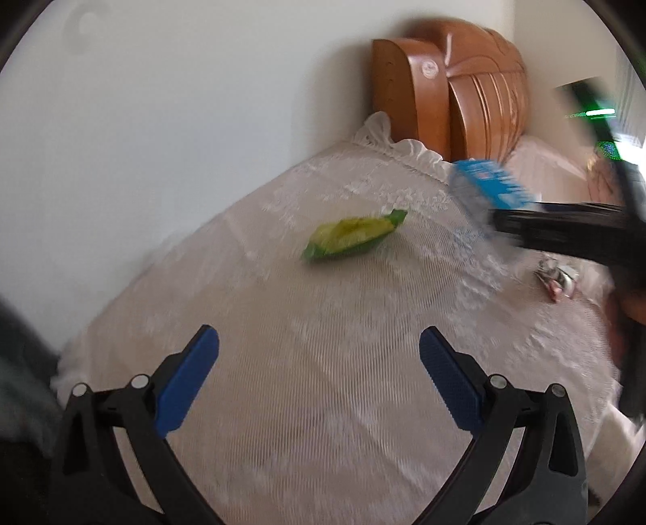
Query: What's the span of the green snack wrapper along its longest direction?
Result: close to 0.095 metres
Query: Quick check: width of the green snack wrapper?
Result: It's about 0.036 metres across.
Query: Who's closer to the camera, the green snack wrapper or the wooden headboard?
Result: The green snack wrapper is closest.
